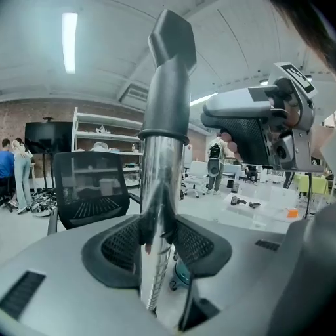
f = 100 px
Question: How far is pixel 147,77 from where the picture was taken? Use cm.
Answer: 202.9

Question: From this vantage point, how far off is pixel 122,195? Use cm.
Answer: 70.2

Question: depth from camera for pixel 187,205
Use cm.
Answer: 207.3

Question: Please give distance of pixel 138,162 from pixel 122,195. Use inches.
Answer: 109.8

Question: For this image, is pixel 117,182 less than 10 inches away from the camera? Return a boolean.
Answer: false

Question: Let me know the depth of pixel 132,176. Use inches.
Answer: 119.5

